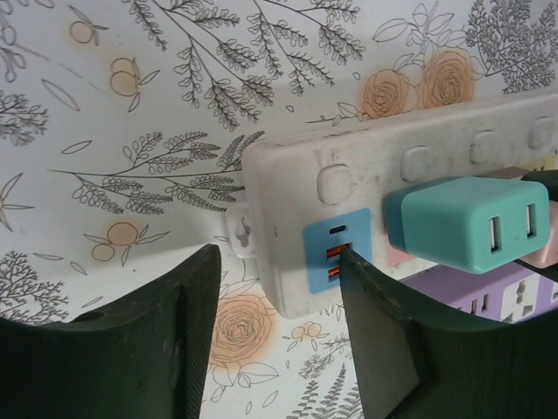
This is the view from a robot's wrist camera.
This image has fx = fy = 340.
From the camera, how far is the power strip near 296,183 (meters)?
Depth: 0.134 m.
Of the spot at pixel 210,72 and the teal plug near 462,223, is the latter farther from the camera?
no
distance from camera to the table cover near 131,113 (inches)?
It's roughly 5.2 in from the lens.
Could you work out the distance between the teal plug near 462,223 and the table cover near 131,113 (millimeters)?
It comes to 127 mm.
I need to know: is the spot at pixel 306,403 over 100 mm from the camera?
yes
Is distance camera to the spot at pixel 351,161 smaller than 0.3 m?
yes
